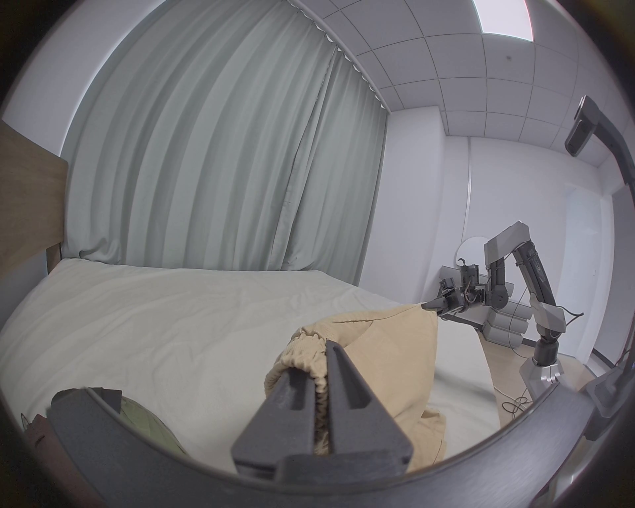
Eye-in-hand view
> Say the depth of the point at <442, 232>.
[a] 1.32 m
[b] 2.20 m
[b] 2.20 m
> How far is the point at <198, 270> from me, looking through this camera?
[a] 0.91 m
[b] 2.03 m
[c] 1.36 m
[a] 0.91 m
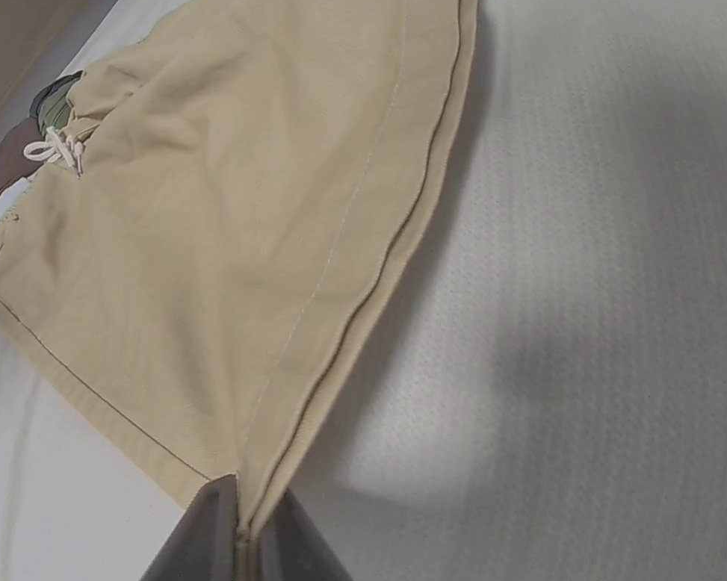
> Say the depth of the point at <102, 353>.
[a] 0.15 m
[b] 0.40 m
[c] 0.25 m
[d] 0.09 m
[a] 0.15 m
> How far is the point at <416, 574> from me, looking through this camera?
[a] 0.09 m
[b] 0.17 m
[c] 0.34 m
[a] 0.09 m
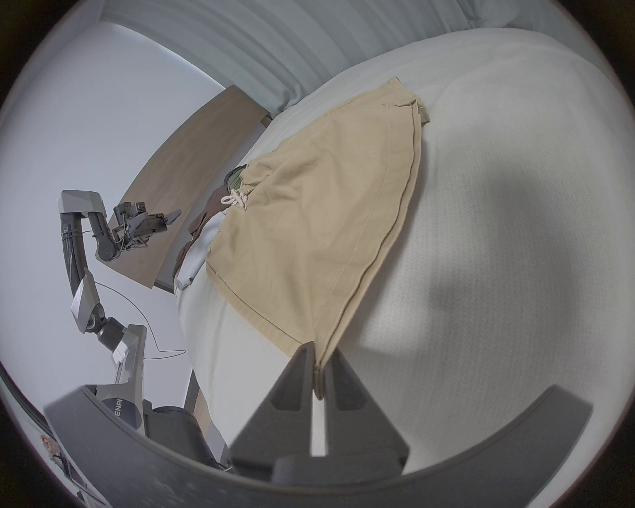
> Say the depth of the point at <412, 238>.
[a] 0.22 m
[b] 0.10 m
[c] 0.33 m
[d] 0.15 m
[b] 0.10 m
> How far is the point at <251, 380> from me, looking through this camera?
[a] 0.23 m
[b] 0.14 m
[b] 0.14 m
